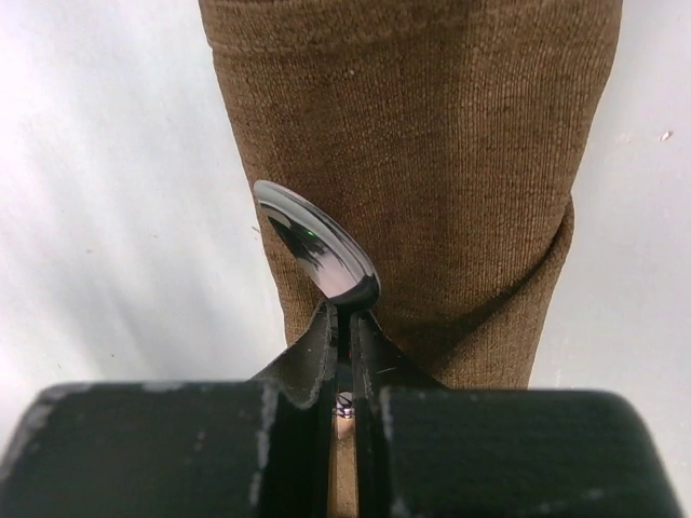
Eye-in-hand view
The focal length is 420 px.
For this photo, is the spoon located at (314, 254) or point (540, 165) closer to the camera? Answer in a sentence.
For the spoon located at (314, 254) versus point (540, 165), closer to the camera is point (540, 165).
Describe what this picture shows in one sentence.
A dark two-fingered gripper is over a shiny metal spoon and a brown ribbed cloth on a white surface.
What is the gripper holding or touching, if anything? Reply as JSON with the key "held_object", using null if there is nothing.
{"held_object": "spoon"}
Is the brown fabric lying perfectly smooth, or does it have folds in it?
It has folds
